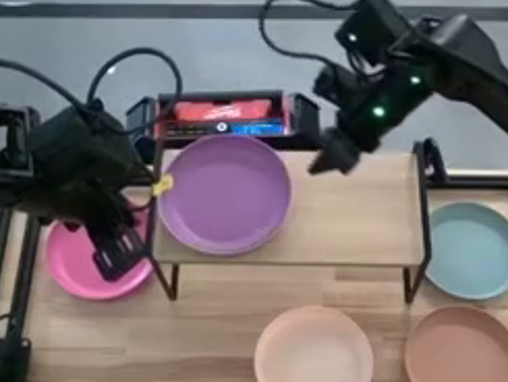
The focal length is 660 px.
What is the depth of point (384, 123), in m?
0.80
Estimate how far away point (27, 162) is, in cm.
56.6
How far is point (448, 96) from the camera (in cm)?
72.3
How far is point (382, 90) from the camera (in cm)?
78.2
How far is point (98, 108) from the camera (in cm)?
59.2
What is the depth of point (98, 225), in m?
0.69
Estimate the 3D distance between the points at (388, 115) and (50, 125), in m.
0.41
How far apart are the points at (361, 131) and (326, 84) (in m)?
0.07
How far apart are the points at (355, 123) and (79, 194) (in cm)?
35.2
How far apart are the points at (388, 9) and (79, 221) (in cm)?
41.3
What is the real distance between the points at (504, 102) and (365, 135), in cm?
17.9
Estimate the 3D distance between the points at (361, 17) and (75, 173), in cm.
37.7
